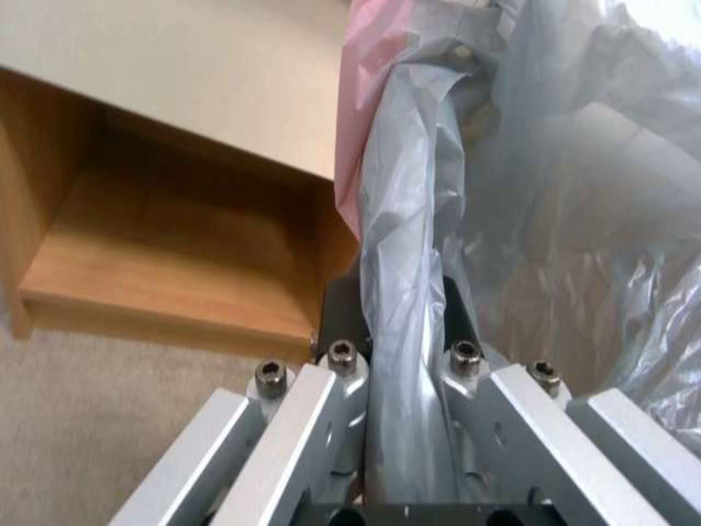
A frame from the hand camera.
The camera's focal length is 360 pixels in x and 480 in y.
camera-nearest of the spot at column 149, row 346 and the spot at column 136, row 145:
the spot at column 149, row 346
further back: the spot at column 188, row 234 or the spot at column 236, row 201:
the spot at column 236, row 201
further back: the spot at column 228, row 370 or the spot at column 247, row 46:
the spot at column 228, row 370
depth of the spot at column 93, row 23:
11 in
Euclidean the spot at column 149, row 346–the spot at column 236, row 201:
9 in
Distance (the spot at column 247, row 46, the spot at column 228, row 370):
14 in
